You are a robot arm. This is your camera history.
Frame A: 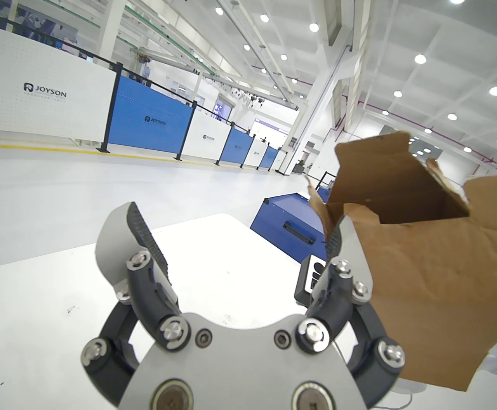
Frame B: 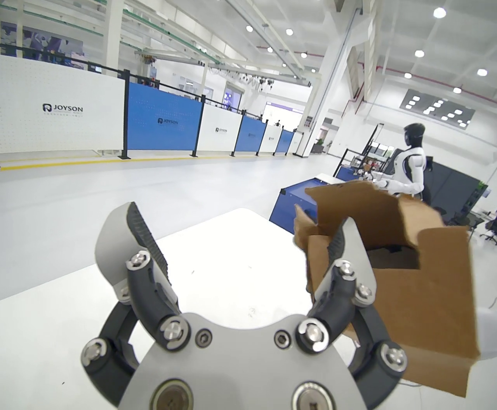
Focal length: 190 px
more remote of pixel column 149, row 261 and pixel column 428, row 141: Pixel column 428, row 141
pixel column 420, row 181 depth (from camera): 6 ft
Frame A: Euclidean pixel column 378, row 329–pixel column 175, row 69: 23 ft
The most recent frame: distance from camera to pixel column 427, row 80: 18 ft
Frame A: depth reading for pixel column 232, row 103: 20 ft
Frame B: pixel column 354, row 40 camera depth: 14 ft
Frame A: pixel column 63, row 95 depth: 6 ft
